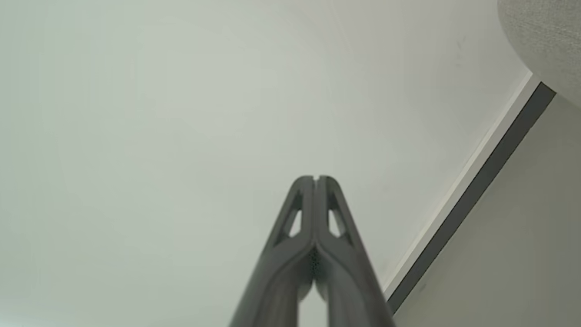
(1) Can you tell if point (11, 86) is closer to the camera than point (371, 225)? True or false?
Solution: True.
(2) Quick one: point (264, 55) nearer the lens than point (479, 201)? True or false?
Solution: True.
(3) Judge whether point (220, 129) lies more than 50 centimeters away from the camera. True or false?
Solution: True.
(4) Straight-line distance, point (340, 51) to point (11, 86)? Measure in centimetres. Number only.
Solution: 55.5
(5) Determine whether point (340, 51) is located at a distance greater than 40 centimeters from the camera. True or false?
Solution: True.
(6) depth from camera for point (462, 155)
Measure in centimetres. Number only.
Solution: 70.3
